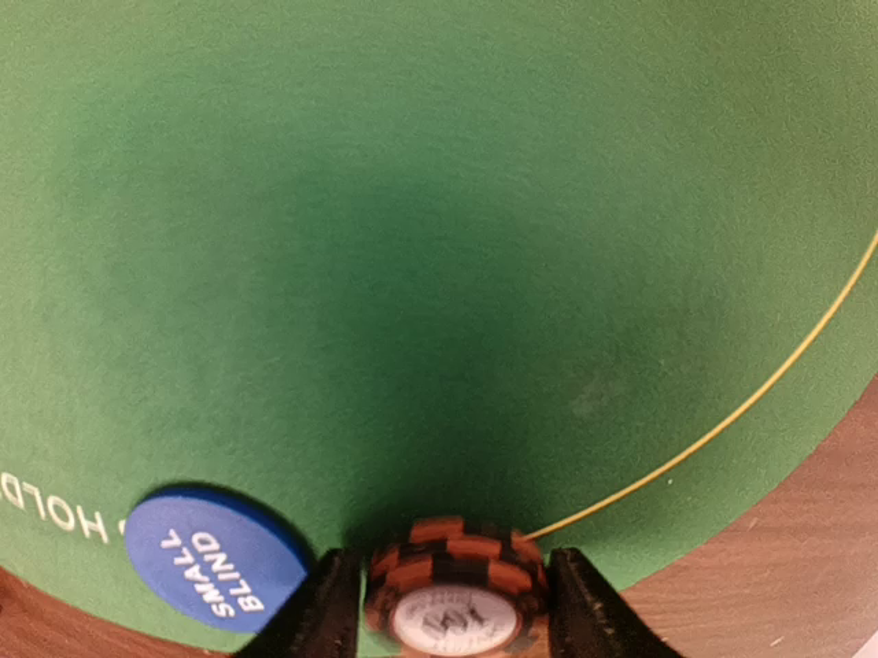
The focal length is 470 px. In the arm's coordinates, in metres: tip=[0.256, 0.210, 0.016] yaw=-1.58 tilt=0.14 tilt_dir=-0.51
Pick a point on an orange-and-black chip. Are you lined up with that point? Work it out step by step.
Orange-and-black chip: pixel (456, 596)
Going straight down, the gripper lands at: (453, 574)
Error right in the picture: about 0.000 m
Error up in the picture: about 0.010 m, after correcting for the viewing angle (in raw pixels, the point is below the landing spot)
Picture right, in the arm's axes = (cos(yaw), sin(yaw)) = (cos(-1.58), sin(-1.58)) = (-0.009, -1.000)
Picture up, in the arm's axes = (-sin(yaw), cos(yaw)) = (1.000, -0.009)
Move = error right * picture right + error up * picture up = 0.000 * (-0.009, -1.000) + 0.010 * (1.000, -0.009) = (0.010, 0.000) m
Goal = tip + move = (0.256, 0.210) + (0.010, 0.000) = (0.266, 0.210) m
Length of the move = sqrt(0.010^2 + 0.000^2) = 0.010 m
Lined up (within 0.02 m)? 0.010 < 0.02, so yes
